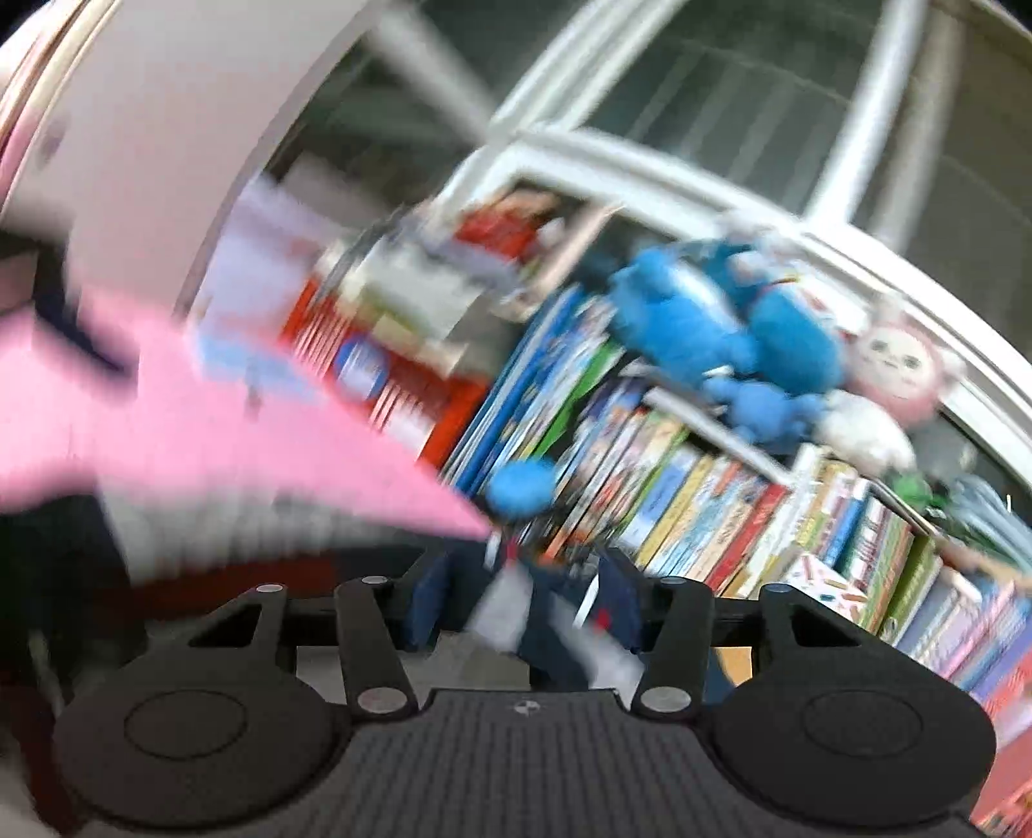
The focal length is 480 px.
The real-world width of the blue plush ball is close to 8.0cm.
The range from the camera to the blue plush ball is 52.2cm.
